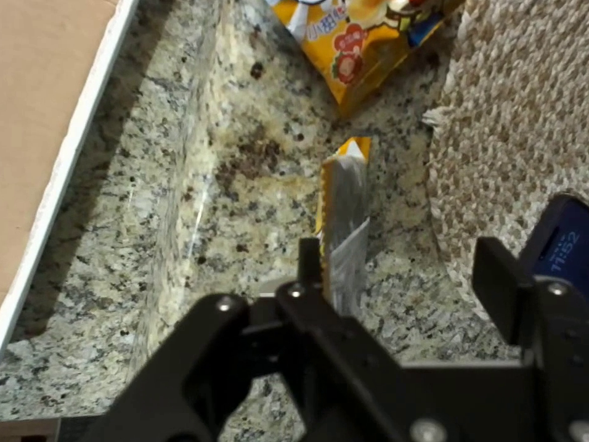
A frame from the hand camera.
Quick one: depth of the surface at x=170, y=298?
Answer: 23.6 centimetres
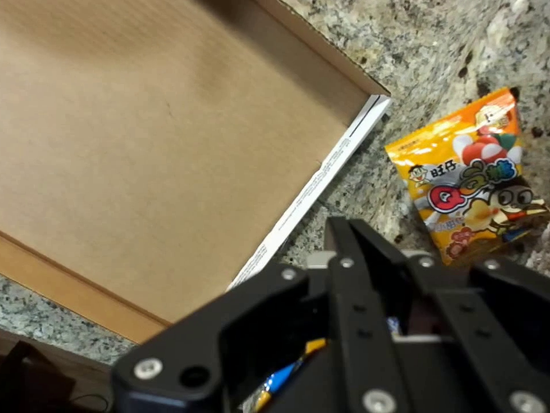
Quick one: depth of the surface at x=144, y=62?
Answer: 37.3 centimetres
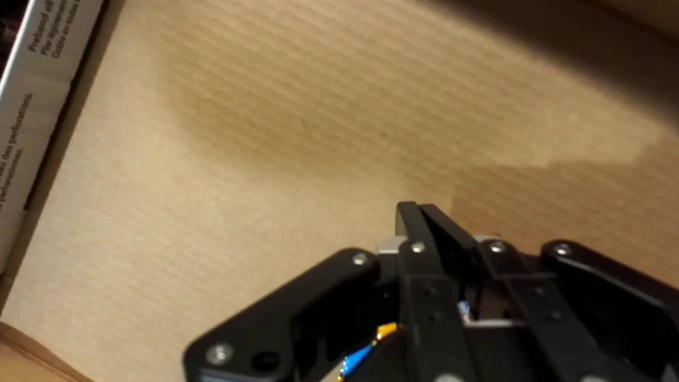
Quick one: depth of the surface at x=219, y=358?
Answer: 8.3 centimetres
